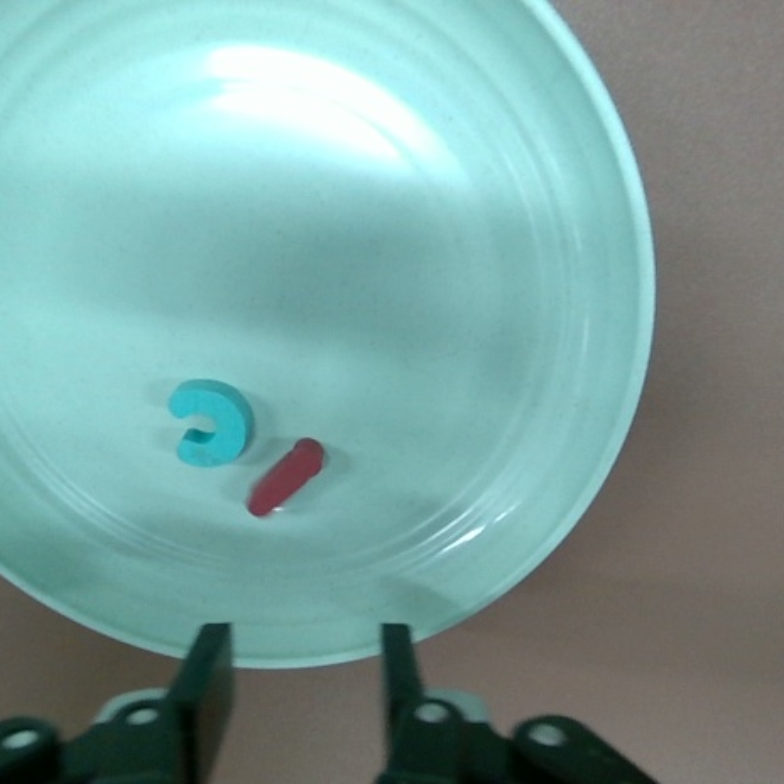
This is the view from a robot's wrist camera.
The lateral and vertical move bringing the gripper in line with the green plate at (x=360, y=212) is 14 millimeters right and 112 millimeters up.
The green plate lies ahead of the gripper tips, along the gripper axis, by 9 millimeters.
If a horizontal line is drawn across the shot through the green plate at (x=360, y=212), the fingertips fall below it.
